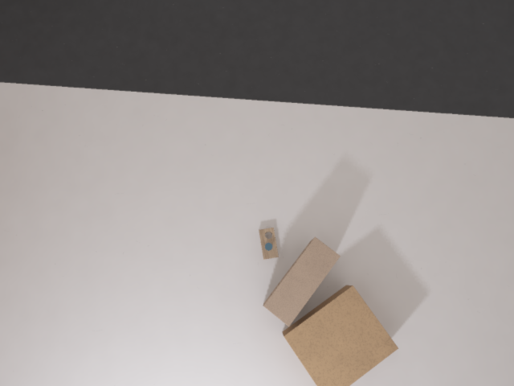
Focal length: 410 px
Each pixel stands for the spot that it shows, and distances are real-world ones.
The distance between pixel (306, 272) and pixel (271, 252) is 14 centimeters.
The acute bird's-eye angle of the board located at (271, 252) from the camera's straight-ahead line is 5 degrees.
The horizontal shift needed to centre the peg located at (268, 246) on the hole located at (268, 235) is 3 centimeters.
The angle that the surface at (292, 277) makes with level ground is 0 degrees.
